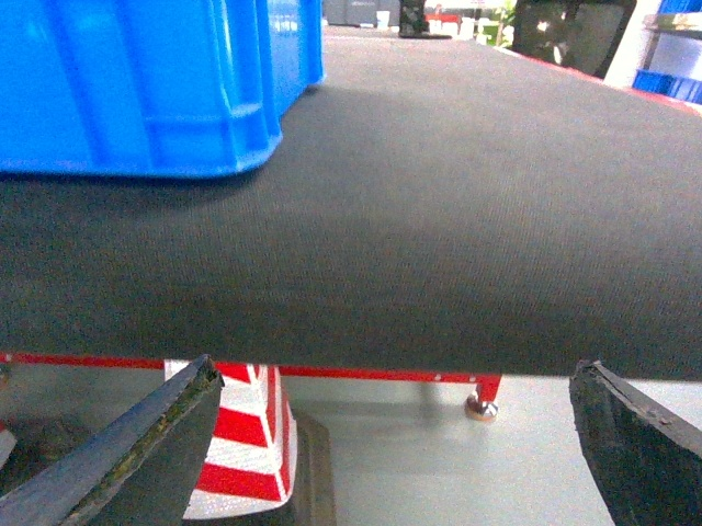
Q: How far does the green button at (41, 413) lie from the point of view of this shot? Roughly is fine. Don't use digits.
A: Not found.
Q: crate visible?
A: Yes.
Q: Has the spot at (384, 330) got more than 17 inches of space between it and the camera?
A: No.
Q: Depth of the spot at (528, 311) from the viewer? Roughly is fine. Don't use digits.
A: Eight inches.
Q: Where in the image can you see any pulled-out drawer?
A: Not found.
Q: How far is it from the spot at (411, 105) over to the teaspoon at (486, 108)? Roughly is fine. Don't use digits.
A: Not in the image.
